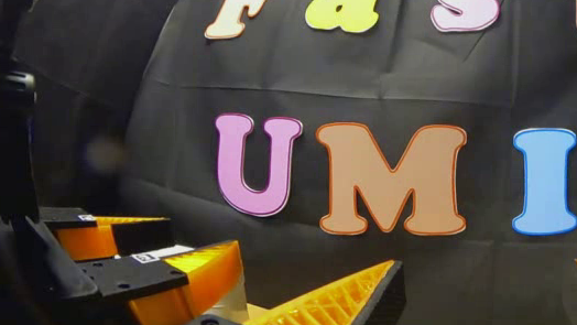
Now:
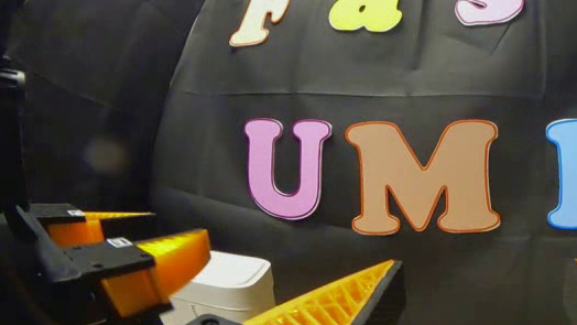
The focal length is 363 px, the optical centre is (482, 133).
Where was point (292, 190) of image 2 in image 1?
[261, 186]
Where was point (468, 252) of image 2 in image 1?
[433, 255]
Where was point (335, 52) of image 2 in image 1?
[309, 50]
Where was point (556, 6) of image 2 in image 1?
[531, 16]
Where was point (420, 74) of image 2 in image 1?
[392, 77]
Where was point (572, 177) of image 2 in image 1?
[536, 185]
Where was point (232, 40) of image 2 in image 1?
[208, 32]
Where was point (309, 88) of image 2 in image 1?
[282, 85]
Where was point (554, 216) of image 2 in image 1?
[518, 222]
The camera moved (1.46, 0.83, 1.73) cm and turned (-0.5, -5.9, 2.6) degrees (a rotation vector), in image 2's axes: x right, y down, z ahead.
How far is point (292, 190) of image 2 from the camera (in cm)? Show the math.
Match in image 1: (261, 186)
Lens distortion: too large to triangulate
Depth by eye ≈ 81.1 cm
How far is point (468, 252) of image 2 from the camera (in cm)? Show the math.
Match in image 1: (433, 255)
Lens distortion: too large to triangulate
Depth by eye ≈ 76.6 cm
